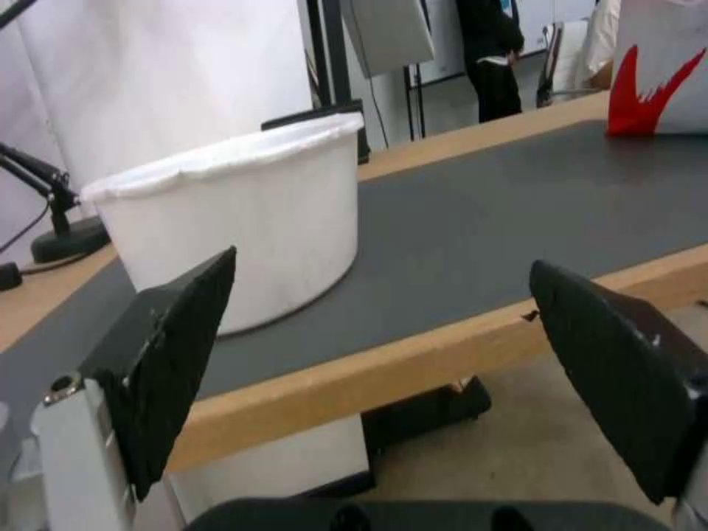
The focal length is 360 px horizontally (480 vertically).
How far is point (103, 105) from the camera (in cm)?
74.9
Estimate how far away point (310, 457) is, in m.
1.047
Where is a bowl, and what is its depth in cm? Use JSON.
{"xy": [236, 214], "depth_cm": 22.9}
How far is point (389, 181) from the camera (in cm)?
55.4
